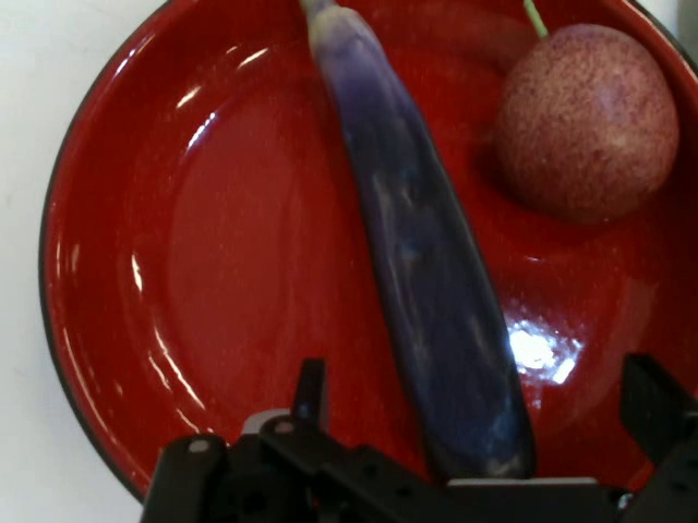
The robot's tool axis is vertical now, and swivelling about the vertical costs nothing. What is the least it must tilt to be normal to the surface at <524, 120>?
56°
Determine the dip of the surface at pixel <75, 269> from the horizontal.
63°
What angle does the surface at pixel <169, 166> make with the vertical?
66°
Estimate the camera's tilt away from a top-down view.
17°
